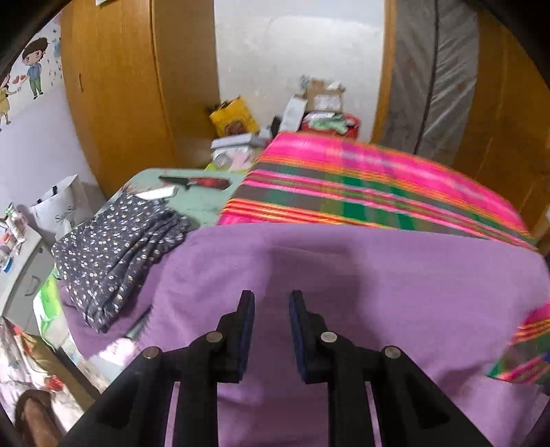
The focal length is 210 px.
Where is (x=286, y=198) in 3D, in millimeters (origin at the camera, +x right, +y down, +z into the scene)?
(18, -56, 272)

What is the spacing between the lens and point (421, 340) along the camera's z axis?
0.449 ft

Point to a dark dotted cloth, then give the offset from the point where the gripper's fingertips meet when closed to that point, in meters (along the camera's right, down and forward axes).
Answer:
(113, 254), offset (-0.256, -0.013, 0.138)

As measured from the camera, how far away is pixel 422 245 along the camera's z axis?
197mm

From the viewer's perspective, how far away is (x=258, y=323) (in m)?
0.153

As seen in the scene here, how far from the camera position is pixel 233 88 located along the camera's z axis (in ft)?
3.389

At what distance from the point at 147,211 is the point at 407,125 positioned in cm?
165.8

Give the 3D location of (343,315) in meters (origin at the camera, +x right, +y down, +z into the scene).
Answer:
(0.057, 0.060, 0.156)

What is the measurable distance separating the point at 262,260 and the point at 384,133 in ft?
5.120

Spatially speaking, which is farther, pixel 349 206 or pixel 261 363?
pixel 349 206

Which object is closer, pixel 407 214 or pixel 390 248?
pixel 390 248

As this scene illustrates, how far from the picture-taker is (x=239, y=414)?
0.106 meters

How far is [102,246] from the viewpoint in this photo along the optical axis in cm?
28.0

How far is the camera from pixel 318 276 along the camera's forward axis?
177mm

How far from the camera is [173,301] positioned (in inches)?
6.46

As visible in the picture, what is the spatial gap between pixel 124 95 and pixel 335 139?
873 mm

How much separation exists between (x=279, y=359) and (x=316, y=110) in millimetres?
1124

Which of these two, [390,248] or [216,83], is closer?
[390,248]
